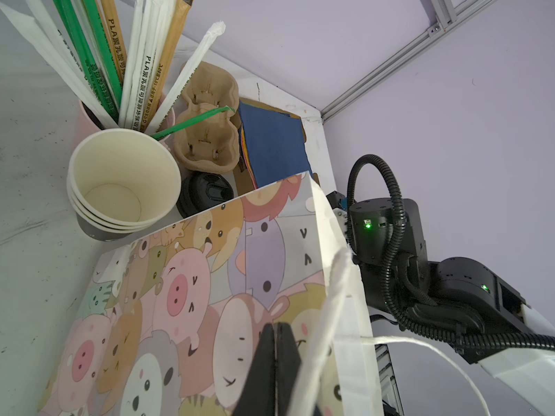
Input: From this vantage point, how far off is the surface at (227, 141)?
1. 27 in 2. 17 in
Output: 2. 17 in
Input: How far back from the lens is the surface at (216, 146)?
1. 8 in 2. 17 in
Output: 2. 17 in
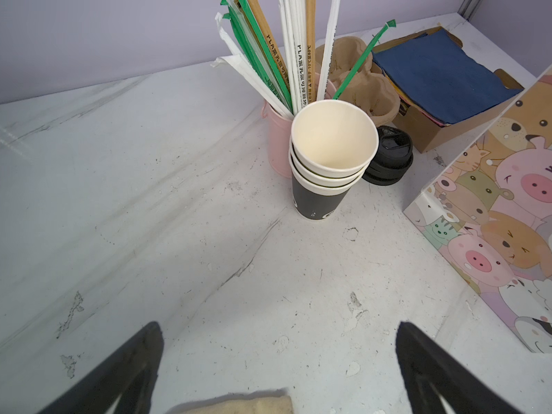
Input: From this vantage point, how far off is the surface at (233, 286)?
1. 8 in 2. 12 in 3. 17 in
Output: 2. 12 in
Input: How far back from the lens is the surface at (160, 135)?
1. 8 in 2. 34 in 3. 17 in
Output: 3. 17 in
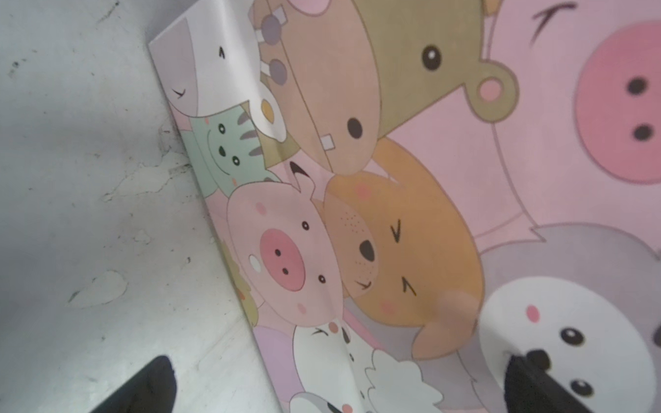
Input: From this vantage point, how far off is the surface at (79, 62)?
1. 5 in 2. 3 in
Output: 1. 5 in
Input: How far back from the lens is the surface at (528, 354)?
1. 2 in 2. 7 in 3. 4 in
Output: 3. 4 in
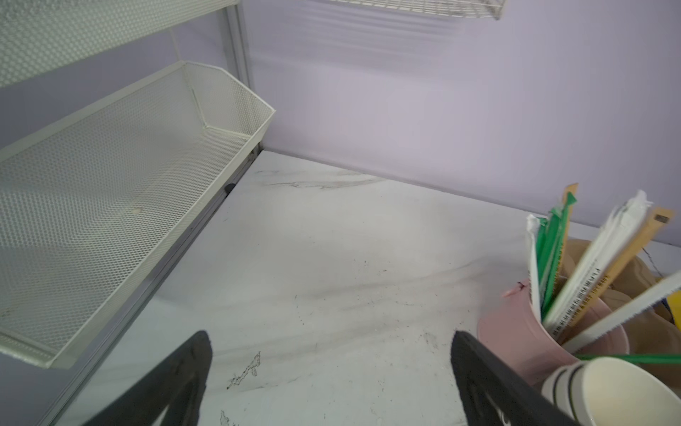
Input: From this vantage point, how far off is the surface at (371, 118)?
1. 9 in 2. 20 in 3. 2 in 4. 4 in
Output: 2. 20 in
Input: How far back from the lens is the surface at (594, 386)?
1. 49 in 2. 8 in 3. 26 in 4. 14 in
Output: 2. 8 in
